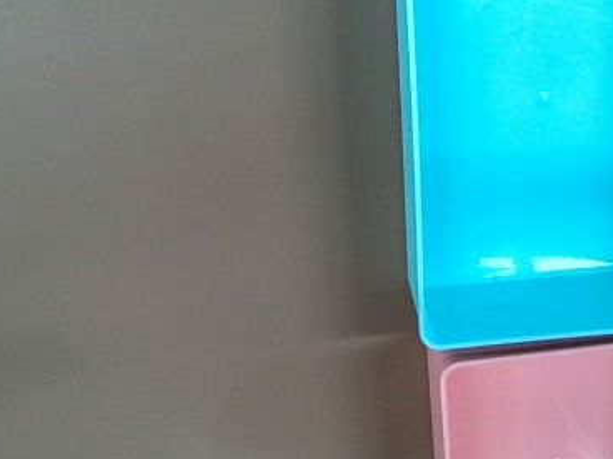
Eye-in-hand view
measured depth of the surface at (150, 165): 510 millimeters
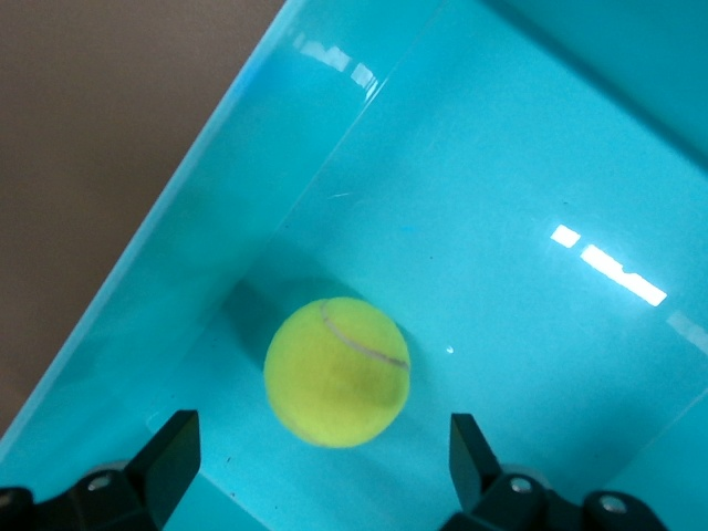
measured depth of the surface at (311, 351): 193 millimeters
